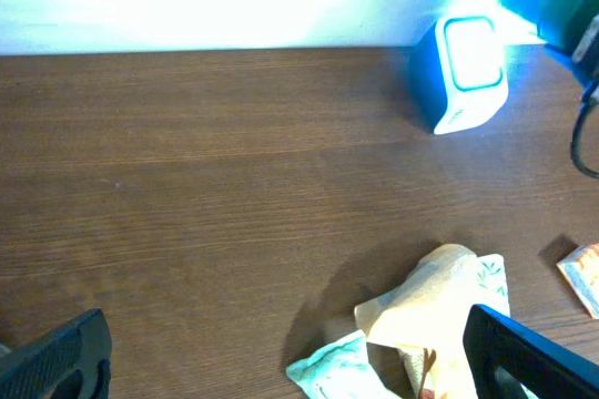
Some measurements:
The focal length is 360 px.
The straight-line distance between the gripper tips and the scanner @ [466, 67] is 42.9 centimeters.
